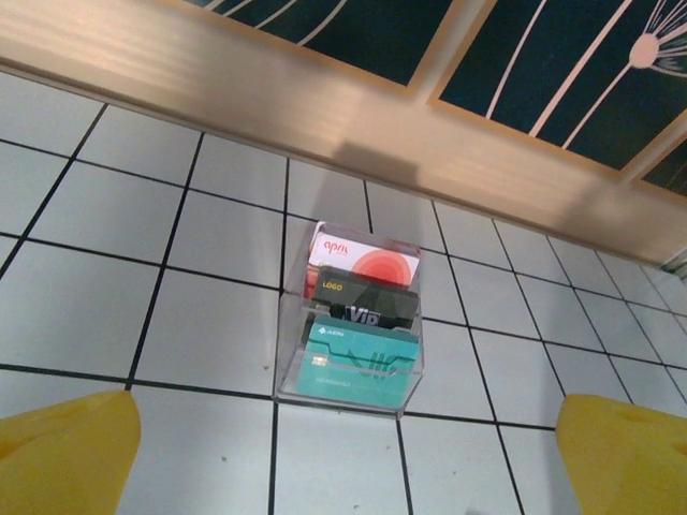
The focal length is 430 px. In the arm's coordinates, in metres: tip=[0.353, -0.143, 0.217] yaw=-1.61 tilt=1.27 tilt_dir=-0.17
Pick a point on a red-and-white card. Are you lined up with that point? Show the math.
Red-and-white card: pixel (369, 263)
Going straight down, the gripper lands: below the image
Error right in the image ≈ 0.078 m
Error up in the image ≈ 0.196 m
Image right, in the arm's axes = (cos(yaw), sin(yaw)) = (cos(-1.61), sin(-1.61)) = (-0.039, -0.999)
Image up, in the arm's axes = (-sin(yaw), cos(yaw)) = (0.999, -0.039)
Move = error right × image right + error up × image up = 0.078 × (-0.039, -0.999) + 0.196 × (0.999, -0.039) = (0.193, -0.086) m
Goal = tip + move = (0.353, -0.143) + (0.193, -0.086) = (0.546, -0.229) m
Length of the move = √(0.193² + (-0.086)²) = 0.211 m
Lined up (within 0.02 m)? 0.211 ≥ 0.02, so no
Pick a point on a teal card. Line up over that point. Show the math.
Teal card: pixel (360, 359)
Going straight down, the gripper lands: below the image
Error right in the image ≈ 0.082 m
Error up in the image ≈ 0.125 m
Image right, in the arm's axes = (cos(yaw), sin(yaw)) = (cos(-1.61), sin(-1.61)) = (-0.039, -0.999)
Image up, in the arm's axes = (-sin(yaw), cos(yaw)) = (0.999, -0.039)
Move = error right × image right + error up × image up = 0.082 × (-0.039, -0.999) + 0.125 × (0.999, -0.039) = (0.122, -0.087) m
Goal = tip + move = (0.353, -0.143) + (0.122, -0.087) = (0.475, -0.230) m
Length of the move = √(0.122² + (-0.087)²) = 0.150 m
Lined up to begin with (within 0.02 m)? 0.150 ≥ 0.02, so no
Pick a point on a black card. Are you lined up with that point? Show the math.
Black card: pixel (366, 300)
Going straight down, the gripper lands: below the image
Error right in the image ≈ 0.082 m
Error up in the image ≈ 0.170 m
Image right, in the arm's axes = (cos(yaw), sin(yaw)) = (cos(-1.61), sin(-1.61)) = (-0.039, -0.999)
Image up, in the arm's axes = (-sin(yaw), cos(yaw)) = (0.999, -0.039)
Move = error right × image right + error up × image up = 0.082 × (-0.039, -0.999) + 0.170 × (0.999, -0.039) = (0.167, -0.089) m
Goal = tip + move = (0.353, -0.143) + (0.167, -0.089) = (0.520, -0.232) m
Length of the move = √(0.167² + (-0.089)²) = 0.189 m
Lined up (within 0.02 m)? 0.189 ≥ 0.02, so no
